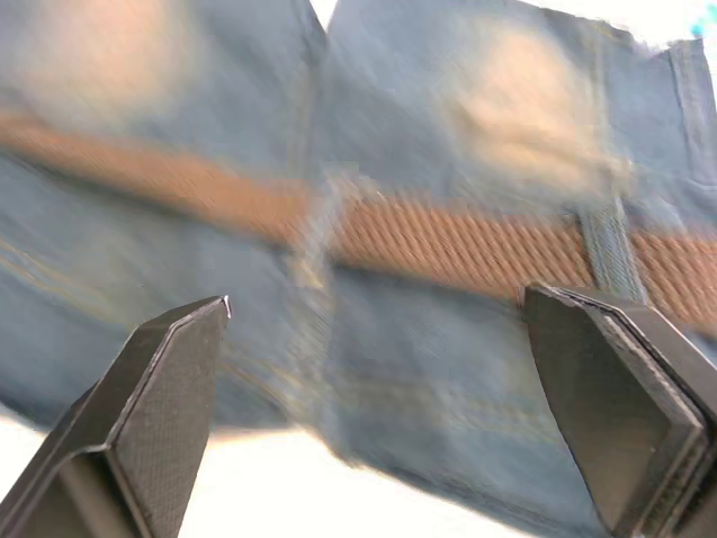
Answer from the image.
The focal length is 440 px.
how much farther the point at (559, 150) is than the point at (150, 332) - 0.196 m
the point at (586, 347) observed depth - 0.069 m
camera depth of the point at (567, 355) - 0.075 m
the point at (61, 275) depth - 0.194 m
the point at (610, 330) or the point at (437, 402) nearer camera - The point at (610, 330)
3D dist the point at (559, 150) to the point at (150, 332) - 0.264 m
